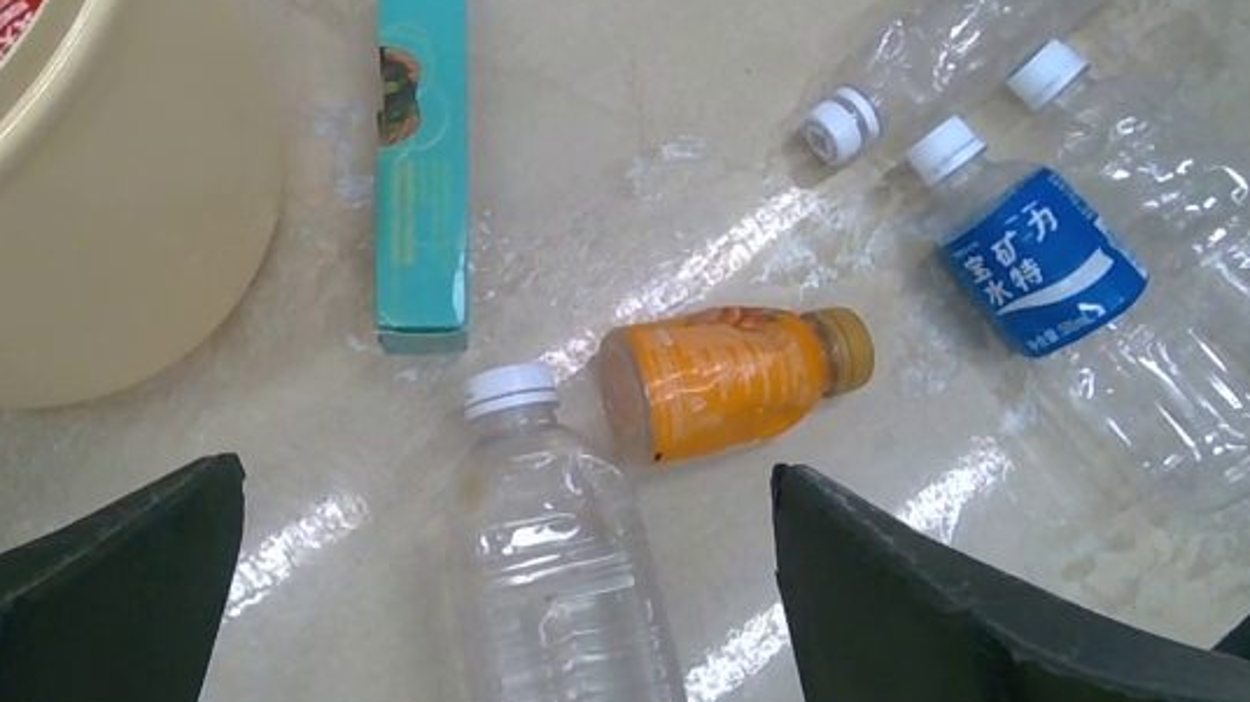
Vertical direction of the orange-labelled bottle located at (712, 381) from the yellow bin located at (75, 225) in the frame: down
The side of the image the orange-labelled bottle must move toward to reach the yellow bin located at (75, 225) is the left.
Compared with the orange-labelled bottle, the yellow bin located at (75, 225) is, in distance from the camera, closer.
